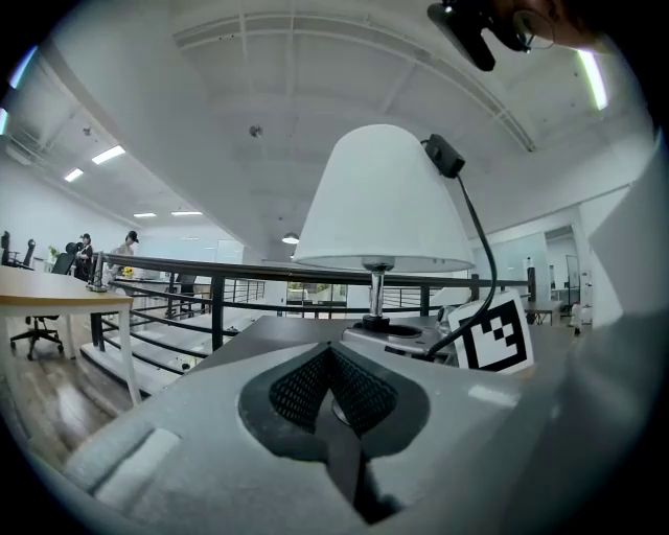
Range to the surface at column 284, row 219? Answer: approx. 5.957 meters
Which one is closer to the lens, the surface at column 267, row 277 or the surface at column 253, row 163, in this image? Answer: the surface at column 267, row 277
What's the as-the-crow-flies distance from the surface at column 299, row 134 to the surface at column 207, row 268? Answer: approx. 3.033 meters
